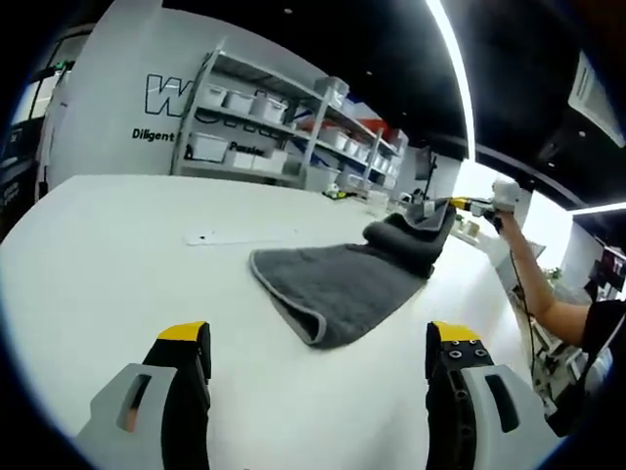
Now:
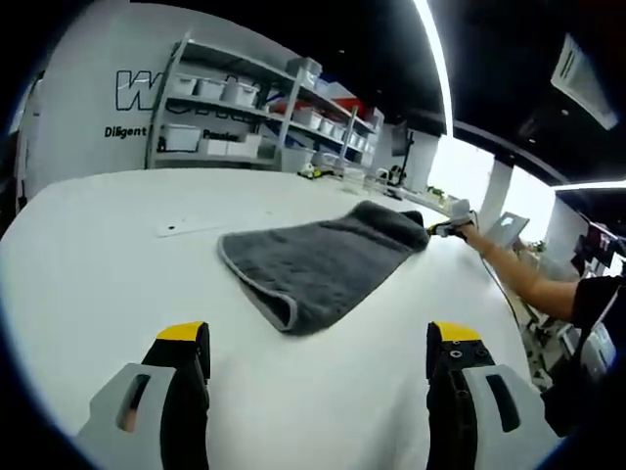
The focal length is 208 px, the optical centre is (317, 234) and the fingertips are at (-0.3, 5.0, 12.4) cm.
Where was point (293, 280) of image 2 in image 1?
[321, 298]
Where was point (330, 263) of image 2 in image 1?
[354, 284]
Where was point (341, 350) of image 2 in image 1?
[361, 364]
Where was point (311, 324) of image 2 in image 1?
[335, 339]
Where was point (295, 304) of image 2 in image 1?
[325, 320]
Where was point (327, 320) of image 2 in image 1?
[350, 337]
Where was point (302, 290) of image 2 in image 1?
[330, 308]
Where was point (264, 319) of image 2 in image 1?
[293, 333]
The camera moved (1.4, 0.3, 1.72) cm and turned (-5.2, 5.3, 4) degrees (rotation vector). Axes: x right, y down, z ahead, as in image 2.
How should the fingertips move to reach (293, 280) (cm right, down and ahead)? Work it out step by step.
Same point in image 1: (321, 298)
Lens distortion: too large to triangulate
Depth ≈ 23.9 cm
Right of the camera = (x − centre x) × depth ÷ focal length = (293 − 317) × 23.9 ÷ 208 = -2.8 cm
Down from the camera = (y − centre y) × depth ÷ focal length = (280 − 234) × 23.9 ÷ 208 = 5.3 cm
Offset = (right, down, depth) − fingertips = (-2.8, 5.3, 23.9) − (-0.3, 5.0, 12.4) = (-2.5, 0.3, 11.5) cm
Between the fingers? no
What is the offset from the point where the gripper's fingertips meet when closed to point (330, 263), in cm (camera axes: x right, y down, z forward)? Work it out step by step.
Same point in image 1: (354, 284)
Lens distortion: small
Without the rotation = (354, 284) rotated by (5.2, -5.3, -4) degrees = (337, 262)
Disparity in x = 337 − 330 = 7 px, too small to triangulate
Depth ≈ 30.0 cm
Right of the camera = (x − centre x) × depth ÷ focal length = (330 − 317) × 30.0 ÷ 208 = 1.9 cm
Down from the camera = (y − centre y) × depth ÷ focal length = (263 − 234) × 30.0 ÷ 208 = 4.2 cm
Offset = (right, down, depth) − fingertips = (1.9, 4.2, 30.0) − (-0.3, 5.0, 12.4) = (2.2, -0.8, 17.6) cm
Between the fingers? no
